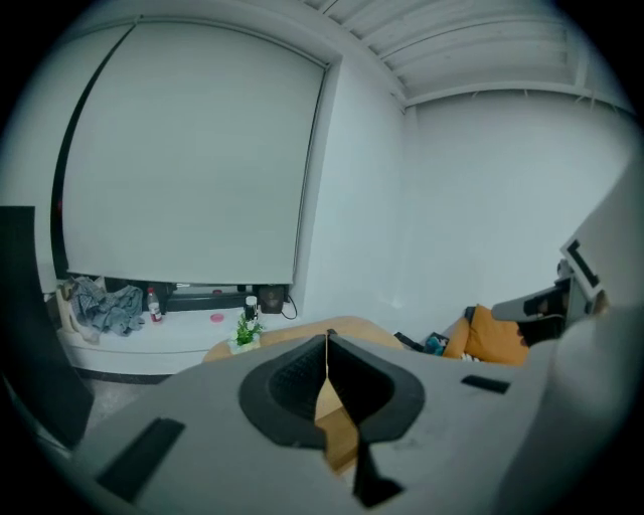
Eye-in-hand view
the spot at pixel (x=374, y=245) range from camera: 1.25 meters
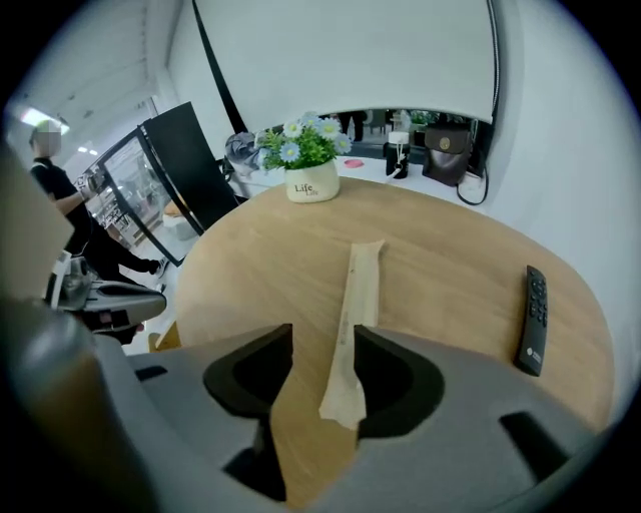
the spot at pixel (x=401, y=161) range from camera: 0.43 meters
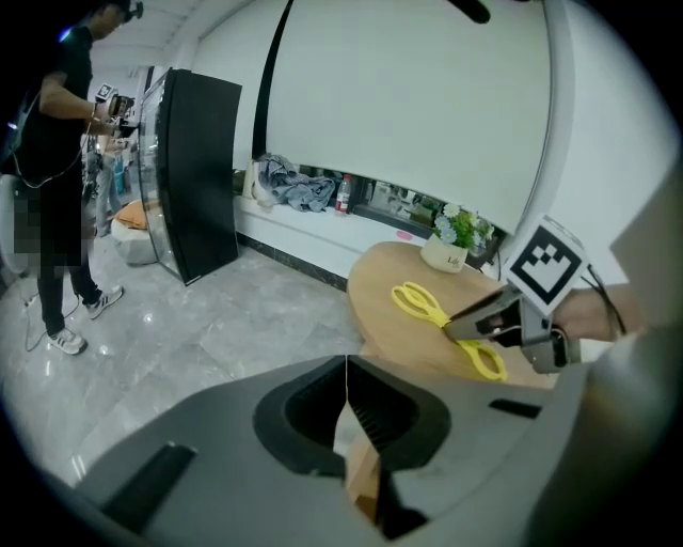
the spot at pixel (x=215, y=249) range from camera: 0.81 meters
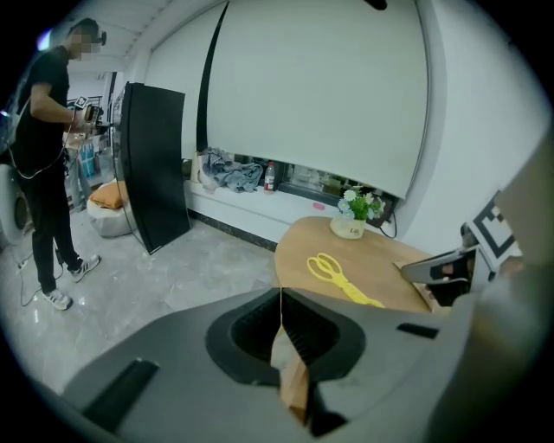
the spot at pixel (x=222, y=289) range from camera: 0.64 meters
